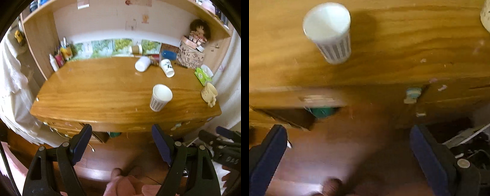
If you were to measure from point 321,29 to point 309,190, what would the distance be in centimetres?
92.3

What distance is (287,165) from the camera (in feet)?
3.064

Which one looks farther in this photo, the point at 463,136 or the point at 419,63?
the point at 463,136

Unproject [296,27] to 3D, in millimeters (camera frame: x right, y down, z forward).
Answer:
(-152, -147, 342)

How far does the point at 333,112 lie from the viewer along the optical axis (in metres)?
0.977

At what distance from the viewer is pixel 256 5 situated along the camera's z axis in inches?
14.90

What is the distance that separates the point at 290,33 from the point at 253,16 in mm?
152

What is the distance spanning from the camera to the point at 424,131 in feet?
0.344

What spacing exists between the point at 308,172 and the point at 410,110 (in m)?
0.677

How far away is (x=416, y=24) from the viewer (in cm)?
33.0

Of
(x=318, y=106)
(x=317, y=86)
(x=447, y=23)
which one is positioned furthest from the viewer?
(x=318, y=106)

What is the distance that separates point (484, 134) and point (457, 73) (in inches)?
18.78

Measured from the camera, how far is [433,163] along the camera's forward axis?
8.5 centimetres

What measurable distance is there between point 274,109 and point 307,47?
0.399m

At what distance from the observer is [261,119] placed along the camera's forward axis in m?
0.650

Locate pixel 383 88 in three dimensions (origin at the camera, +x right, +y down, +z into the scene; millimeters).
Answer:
(25, -17, 325)

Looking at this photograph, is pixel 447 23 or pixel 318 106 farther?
pixel 318 106

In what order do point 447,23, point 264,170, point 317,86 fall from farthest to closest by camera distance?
1. point 447,23
2. point 317,86
3. point 264,170

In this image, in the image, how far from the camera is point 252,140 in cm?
97.8

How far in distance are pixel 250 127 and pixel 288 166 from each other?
0.369 m

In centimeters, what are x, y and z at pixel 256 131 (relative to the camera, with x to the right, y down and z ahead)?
(-71.0, 23.5, 99.4)

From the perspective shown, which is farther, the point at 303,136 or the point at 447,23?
the point at 303,136

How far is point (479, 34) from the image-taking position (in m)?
0.319
